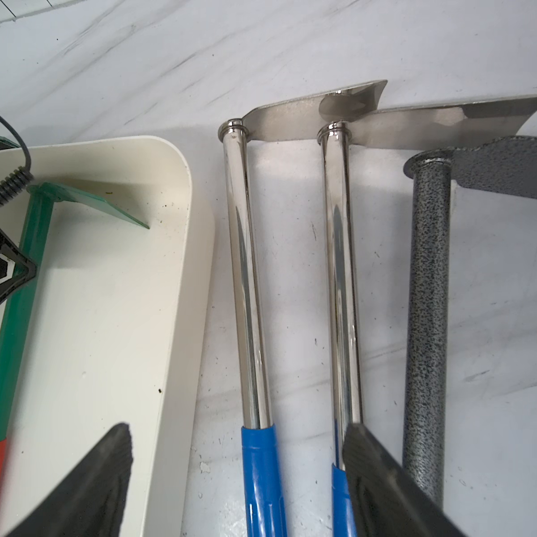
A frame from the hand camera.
What's the distance from the claw tips to the storage box at (108, 325)?
A: 5.2 in B: 16.3 in C: 9.2 in
Answer:
C
